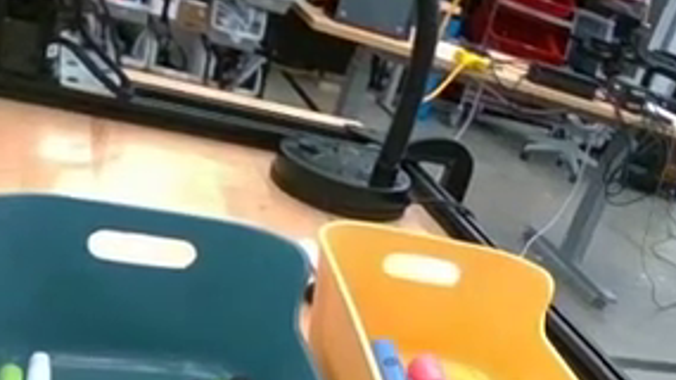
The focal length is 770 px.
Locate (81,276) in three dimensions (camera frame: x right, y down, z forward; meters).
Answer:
(-0.115, 0.040, 0.358)

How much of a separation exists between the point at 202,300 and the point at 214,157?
349 mm

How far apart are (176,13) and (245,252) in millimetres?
2451

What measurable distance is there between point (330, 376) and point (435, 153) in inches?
20.18

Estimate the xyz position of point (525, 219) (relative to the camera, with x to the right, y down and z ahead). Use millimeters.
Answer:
(908, 144, 3643)

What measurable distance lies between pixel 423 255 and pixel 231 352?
0.121 m

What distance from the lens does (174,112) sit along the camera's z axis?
75.0 centimetres

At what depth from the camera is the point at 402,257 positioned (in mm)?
429

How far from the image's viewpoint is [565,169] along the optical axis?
487.7cm

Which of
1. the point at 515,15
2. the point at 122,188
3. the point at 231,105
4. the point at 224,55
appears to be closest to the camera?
the point at 122,188

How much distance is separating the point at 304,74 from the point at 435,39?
276.0cm

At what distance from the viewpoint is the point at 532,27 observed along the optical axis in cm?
353.8

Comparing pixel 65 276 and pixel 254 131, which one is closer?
pixel 65 276

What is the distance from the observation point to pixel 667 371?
8.743ft

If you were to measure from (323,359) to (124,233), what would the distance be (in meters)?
0.107

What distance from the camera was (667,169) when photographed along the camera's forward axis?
470.0 cm

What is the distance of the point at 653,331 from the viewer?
116.41 inches

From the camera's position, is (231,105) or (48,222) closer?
(48,222)

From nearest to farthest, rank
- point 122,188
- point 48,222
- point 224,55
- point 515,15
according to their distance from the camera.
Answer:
point 48,222 < point 122,188 < point 224,55 < point 515,15

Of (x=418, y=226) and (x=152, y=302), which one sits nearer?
(x=152, y=302)

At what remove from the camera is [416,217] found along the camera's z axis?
0.681 m

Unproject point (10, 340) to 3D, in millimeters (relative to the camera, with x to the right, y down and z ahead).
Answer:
(-145, 68, 350)

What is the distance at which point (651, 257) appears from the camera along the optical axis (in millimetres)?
3809
